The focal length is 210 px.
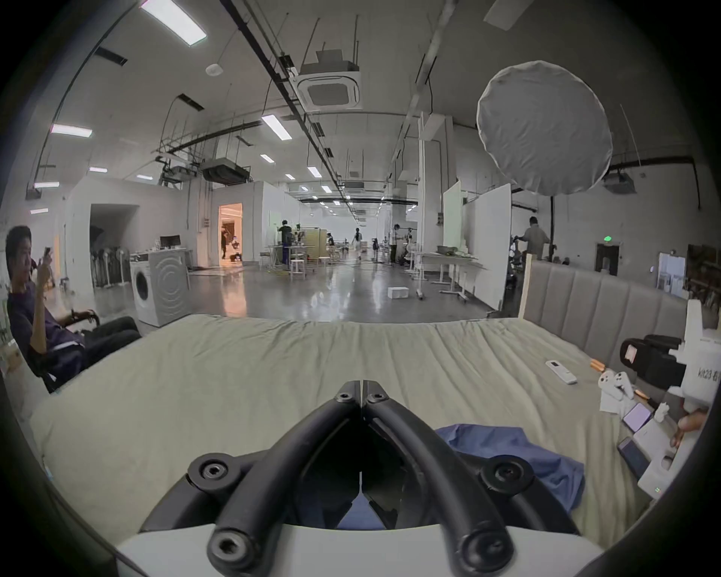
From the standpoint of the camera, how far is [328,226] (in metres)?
7.420

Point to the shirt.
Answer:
[547,464]

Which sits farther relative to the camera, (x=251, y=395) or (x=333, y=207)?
(x=333, y=207)

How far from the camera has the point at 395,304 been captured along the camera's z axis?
3.096m

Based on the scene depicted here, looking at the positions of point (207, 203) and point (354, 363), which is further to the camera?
point (207, 203)

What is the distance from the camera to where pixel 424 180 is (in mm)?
5438

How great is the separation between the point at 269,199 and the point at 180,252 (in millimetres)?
5496

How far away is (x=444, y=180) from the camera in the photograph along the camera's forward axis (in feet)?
17.632

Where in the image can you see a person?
[35,308]

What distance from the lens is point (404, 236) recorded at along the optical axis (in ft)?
23.572

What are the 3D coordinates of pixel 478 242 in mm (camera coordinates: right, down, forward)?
(1983, -799, 3207)

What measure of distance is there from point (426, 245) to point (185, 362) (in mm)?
5864

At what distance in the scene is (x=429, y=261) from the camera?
3.350m

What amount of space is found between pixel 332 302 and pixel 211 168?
5.854m

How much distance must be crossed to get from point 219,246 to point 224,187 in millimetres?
2147

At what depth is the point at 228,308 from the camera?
8.943ft

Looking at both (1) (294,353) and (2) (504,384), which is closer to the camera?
(2) (504,384)

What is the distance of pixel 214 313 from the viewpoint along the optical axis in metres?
2.439

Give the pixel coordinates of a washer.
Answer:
[160,286]

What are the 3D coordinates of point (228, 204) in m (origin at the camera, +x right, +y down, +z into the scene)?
(-4.604, -2.953, 6.190)
